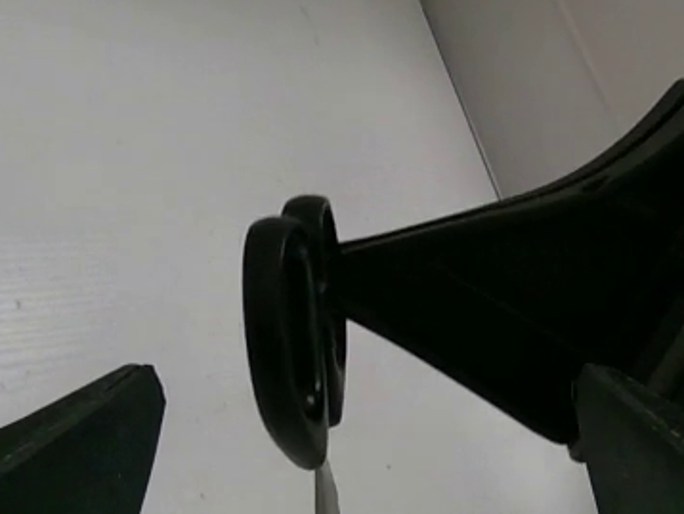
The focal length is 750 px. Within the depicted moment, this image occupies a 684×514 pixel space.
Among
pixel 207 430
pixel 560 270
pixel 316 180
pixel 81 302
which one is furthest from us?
pixel 316 180

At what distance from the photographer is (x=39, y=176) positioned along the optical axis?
1.354 feet

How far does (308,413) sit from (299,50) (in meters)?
0.547

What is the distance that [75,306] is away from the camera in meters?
0.396

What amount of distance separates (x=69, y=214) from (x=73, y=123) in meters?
0.060

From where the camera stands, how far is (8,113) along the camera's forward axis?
1.356ft

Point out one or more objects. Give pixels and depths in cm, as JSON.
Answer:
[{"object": "scissors", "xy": [297, 344], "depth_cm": 15.6}]

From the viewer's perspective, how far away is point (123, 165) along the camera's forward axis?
460 millimetres

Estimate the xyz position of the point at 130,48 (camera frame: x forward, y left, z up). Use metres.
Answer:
(0.504, 0.137, 0.135)

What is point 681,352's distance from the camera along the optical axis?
166mm

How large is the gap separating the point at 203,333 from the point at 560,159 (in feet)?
1.964

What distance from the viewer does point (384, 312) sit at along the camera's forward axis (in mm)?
198

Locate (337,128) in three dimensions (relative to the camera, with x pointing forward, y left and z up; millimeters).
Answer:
(663, 3, 111)

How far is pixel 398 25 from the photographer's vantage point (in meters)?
0.845

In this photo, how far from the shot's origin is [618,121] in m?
0.870

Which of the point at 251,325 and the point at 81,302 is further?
the point at 81,302

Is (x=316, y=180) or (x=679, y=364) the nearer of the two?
(x=679, y=364)

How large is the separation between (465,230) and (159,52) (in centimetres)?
38.9
